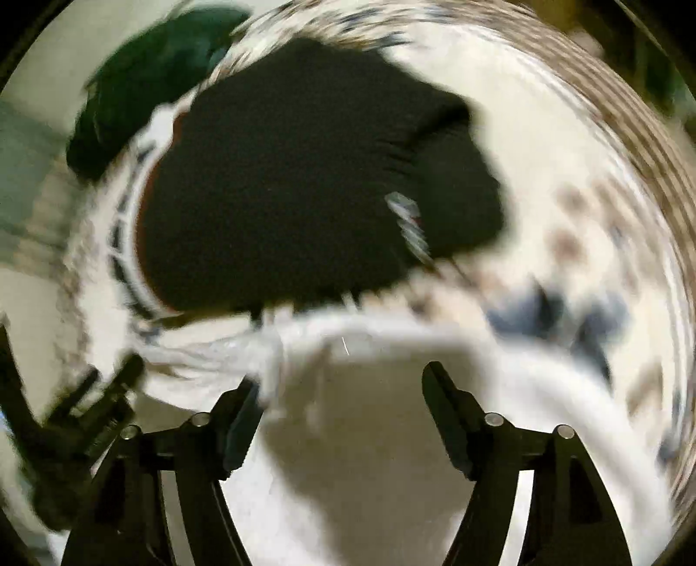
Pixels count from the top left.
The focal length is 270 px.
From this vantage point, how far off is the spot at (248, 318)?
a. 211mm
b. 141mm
a.
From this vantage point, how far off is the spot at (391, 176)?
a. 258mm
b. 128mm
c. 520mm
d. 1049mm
b.
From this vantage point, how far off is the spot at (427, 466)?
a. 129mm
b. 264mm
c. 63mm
a.
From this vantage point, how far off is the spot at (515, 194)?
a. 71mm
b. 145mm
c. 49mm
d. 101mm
b.
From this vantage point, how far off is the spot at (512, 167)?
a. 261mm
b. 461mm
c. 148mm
c.
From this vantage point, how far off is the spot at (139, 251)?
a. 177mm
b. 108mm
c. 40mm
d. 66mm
a.
